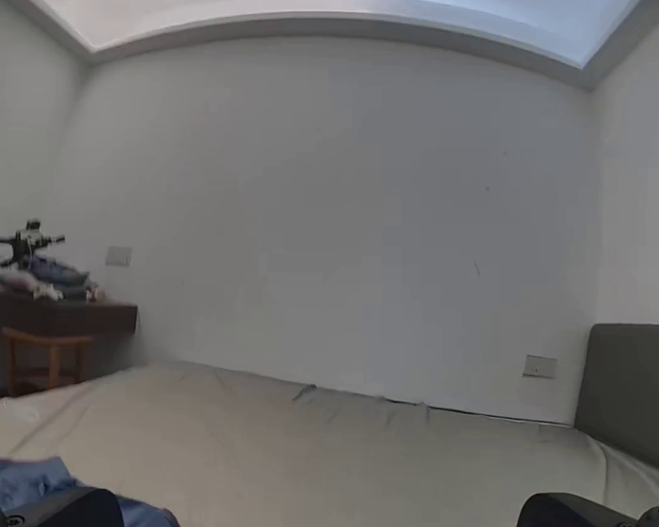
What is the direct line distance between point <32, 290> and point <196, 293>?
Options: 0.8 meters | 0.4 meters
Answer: 0.8 meters
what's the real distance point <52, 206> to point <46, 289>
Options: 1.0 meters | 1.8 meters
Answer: 1.0 meters
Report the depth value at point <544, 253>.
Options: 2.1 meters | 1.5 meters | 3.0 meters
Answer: 1.5 meters
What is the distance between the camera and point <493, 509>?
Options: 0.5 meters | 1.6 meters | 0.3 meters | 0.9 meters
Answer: 0.5 meters
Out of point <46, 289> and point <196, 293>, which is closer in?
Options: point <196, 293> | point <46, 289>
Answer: point <46, 289>
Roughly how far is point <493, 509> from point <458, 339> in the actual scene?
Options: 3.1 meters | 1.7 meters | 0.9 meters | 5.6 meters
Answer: 0.9 meters
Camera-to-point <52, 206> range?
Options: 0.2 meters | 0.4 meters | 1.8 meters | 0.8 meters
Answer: 1.8 meters
